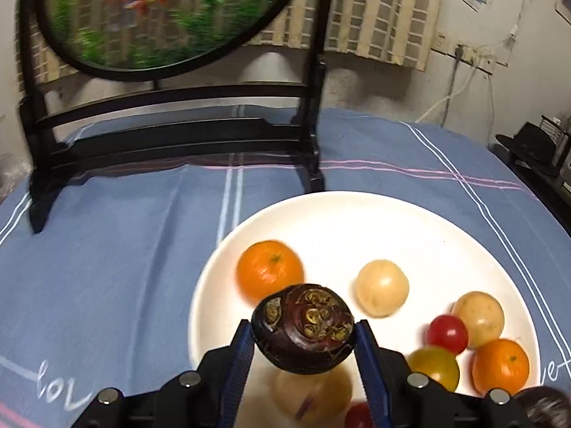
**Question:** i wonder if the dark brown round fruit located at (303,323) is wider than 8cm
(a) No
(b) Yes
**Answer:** a

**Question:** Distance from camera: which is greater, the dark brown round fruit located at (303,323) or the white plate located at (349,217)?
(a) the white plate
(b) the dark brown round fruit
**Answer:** a

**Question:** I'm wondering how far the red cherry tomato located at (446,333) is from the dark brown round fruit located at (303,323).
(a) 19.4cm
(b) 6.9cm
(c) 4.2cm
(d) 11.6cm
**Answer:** d

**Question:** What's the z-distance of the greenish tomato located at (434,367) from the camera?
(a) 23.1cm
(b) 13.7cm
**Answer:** b

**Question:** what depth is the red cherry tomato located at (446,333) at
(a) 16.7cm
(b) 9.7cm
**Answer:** a

